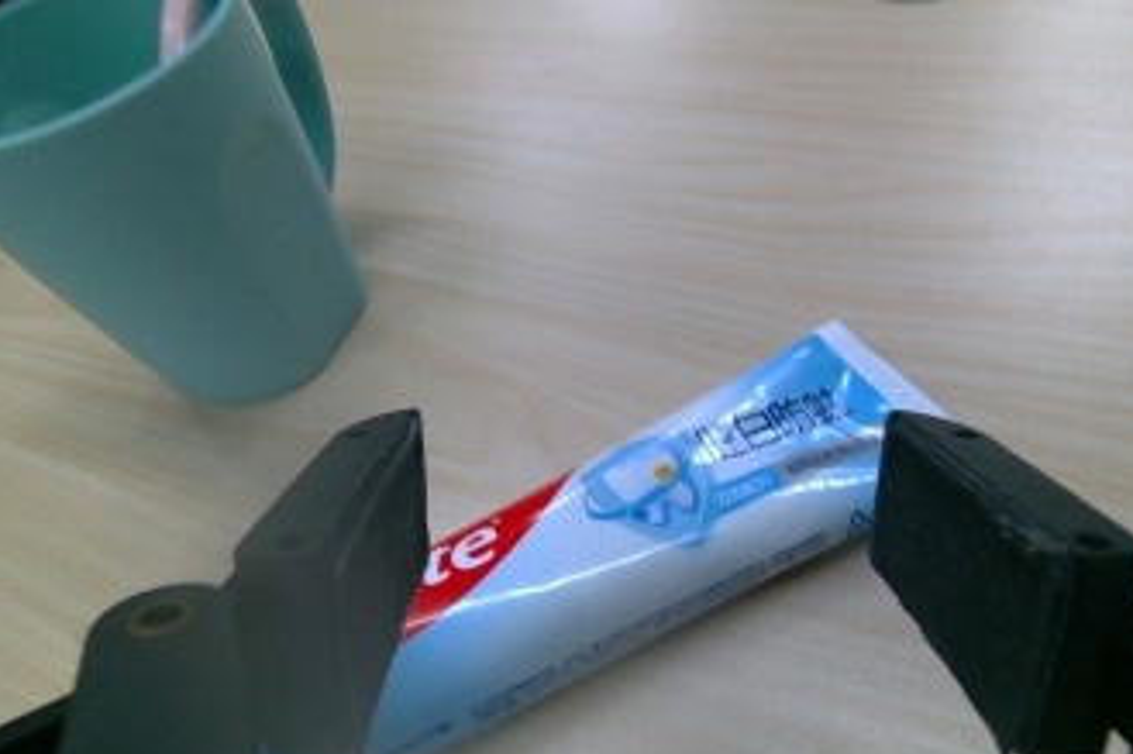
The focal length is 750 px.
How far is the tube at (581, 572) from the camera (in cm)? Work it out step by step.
Real size ≈ 3.9 cm
Endpoints: (537, 493), (626, 652)
Size in the image = √((626 − 537)² + (652 − 493)²) = 182 px
Depth = focal length × real size / size in the image = 750 × 3.9 / 182 = 16.1 cm
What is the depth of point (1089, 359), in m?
0.19
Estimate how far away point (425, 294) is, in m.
0.25
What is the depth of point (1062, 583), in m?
0.07
